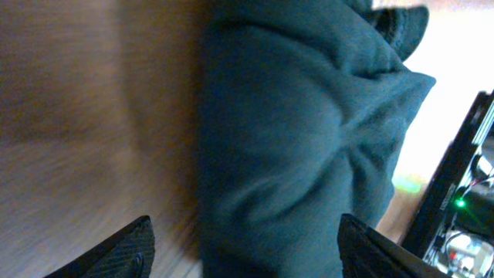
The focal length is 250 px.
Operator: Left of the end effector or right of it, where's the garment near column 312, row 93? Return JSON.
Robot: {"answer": "right"}
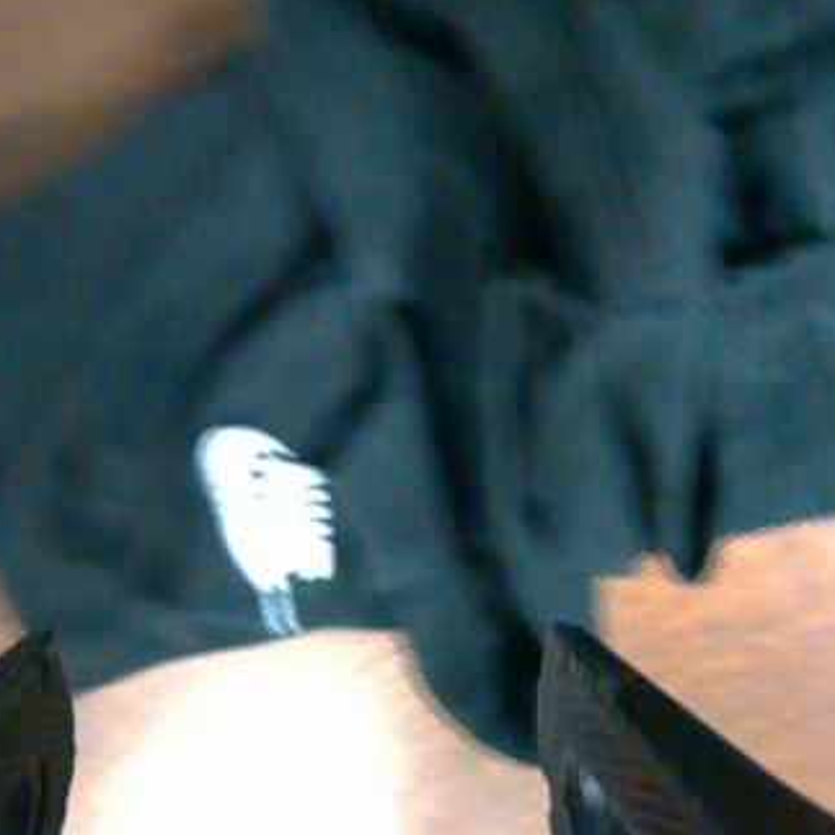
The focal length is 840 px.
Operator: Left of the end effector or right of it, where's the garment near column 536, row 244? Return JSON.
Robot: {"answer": "right"}
